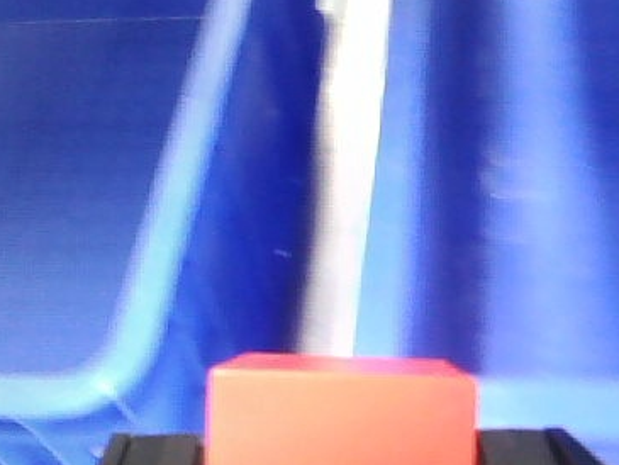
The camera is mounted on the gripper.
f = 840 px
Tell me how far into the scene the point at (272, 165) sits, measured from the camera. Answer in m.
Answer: 0.456
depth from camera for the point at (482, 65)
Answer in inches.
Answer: 23.1
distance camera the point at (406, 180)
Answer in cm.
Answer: 30.3
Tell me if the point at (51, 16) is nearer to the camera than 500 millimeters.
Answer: no
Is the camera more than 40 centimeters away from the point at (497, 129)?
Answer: yes
